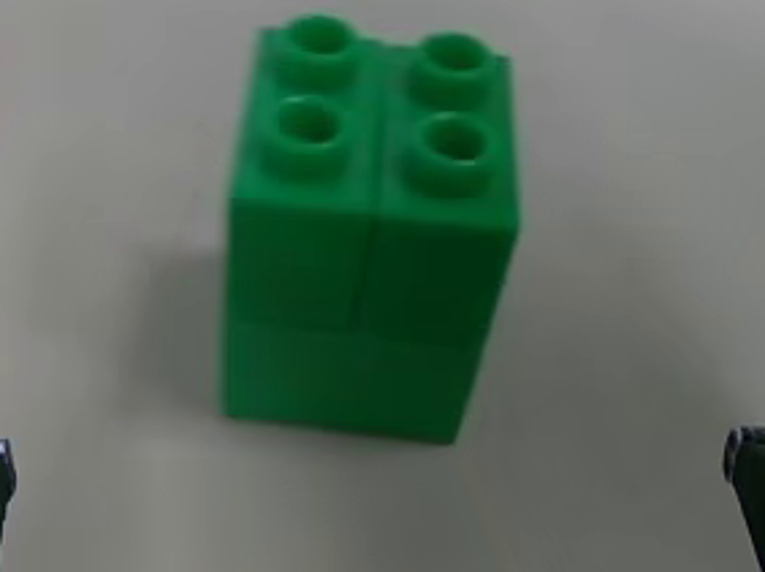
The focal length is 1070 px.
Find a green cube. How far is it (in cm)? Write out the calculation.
Location: (313, 117)
Edge pixels: (295, 326), (314, 18)
Span in the image = sqrt((314 - 295)^2 + (326 - 18)^2) = 309 px
True span: about 3.8 cm
Distance from the camera = focal length * true span / span in the image = 1070 * 3.8 / 309 = 13.2 cm
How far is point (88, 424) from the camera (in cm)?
14.2
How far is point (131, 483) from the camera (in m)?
0.137
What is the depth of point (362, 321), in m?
0.126
